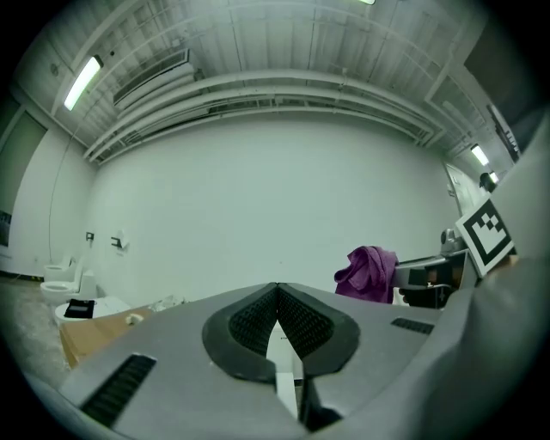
The bare white wall at column 258, row 197 and the spot at column 348, row 149 are one hundred six centimetres apart.
The camera is separated from the spot at column 364, row 170 by one hundred nine centimetres.
The Euclidean distance from the spot at column 292, row 173 to the spot at column 364, row 170 measures seventy-three centimetres.
Along the camera's viewing axis, the bare white wall at column 258, row 197 is one hundred two centimetres out.
Measured from the camera, the spot at column 324, row 191 is one hundred three centimetres away.
The distance between the lens and the spot at column 304, row 262 is eighty-eight centimetres.
Measured from the camera, the spot at column 348, row 149 is one hundred sixteen centimetres away.
The camera sees the spot at column 292, row 173 at a depth of one hundred eight centimetres.
